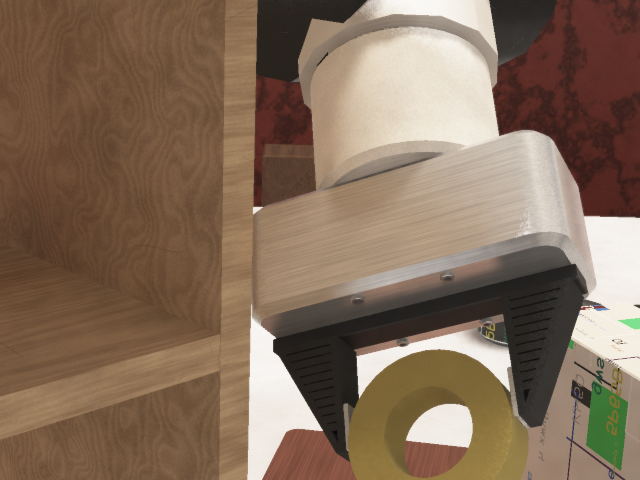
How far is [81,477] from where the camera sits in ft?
1.382

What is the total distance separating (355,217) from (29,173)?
118 millimetres

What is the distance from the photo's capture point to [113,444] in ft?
1.318

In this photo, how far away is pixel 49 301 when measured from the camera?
14.63 inches

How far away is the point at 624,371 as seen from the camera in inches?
19.58

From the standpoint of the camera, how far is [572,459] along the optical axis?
54.0cm

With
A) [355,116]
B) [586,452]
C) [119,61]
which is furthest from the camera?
[586,452]

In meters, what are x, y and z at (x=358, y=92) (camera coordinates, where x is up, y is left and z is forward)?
(0.056, -0.014, 0.434)

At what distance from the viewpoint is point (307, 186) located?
8.001 feet

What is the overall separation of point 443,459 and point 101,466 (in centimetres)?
35.3

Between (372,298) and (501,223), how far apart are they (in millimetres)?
55

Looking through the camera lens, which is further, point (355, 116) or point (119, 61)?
point (355, 116)

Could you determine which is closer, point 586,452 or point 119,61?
point 119,61

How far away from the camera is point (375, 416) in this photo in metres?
0.403

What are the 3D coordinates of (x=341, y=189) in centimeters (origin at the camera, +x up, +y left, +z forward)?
(1.9, -0.8, 42.7)

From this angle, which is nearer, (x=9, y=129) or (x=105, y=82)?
(x=105, y=82)

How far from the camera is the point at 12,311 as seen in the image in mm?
361

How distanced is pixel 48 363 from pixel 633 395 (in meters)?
0.272

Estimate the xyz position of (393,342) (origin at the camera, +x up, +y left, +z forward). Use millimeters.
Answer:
(-40, -29, 447)

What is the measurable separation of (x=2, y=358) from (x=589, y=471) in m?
0.303

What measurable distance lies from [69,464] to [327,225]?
130mm

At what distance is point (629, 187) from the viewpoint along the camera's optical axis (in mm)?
3999

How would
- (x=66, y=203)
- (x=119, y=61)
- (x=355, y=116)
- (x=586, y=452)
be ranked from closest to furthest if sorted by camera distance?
(x=119, y=61)
(x=66, y=203)
(x=355, y=116)
(x=586, y=452)
